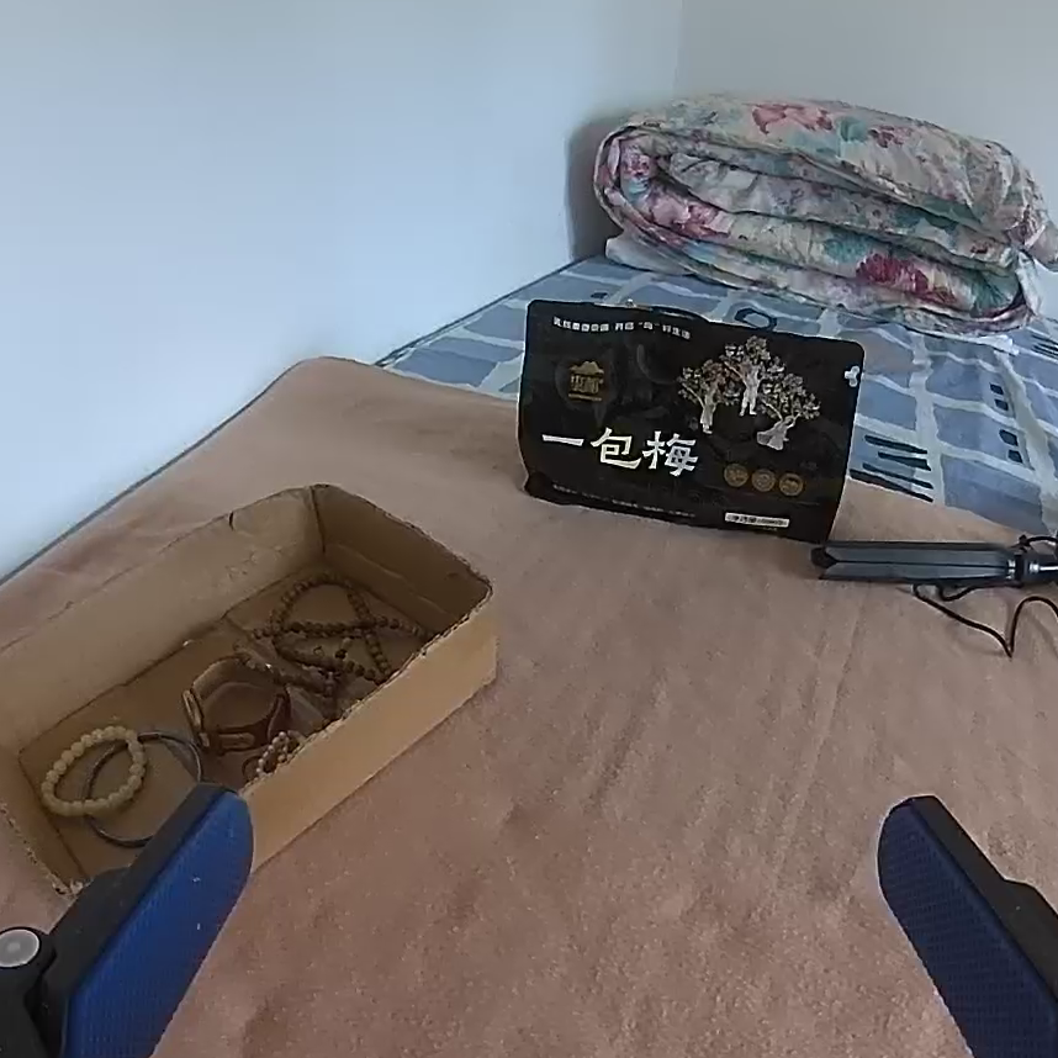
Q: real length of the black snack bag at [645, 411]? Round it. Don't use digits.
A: Twenty-three centimetres
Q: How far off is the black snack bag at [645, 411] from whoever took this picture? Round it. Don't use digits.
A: Fifty-two centimetres
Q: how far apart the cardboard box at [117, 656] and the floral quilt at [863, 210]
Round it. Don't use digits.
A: One hundred eleven centimetres
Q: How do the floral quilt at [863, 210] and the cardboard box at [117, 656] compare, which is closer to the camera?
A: The cardboard box
